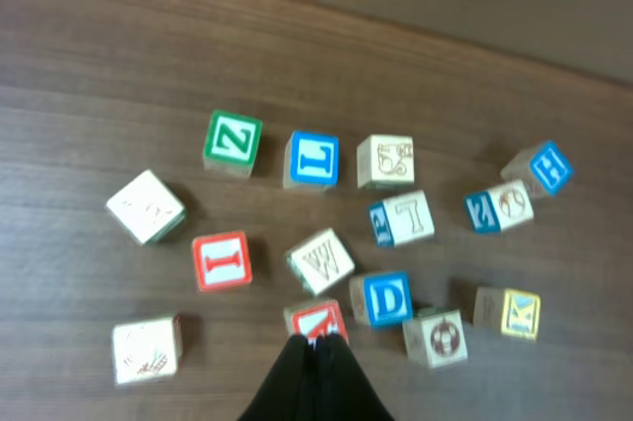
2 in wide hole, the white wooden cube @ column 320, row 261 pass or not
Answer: Yes.
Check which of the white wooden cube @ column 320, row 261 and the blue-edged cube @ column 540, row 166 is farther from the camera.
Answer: The blue-edged cube.
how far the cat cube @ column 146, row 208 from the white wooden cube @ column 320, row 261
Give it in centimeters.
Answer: ~10.4 cm.
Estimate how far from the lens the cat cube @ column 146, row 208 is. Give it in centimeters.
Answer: ~21.8 cm.
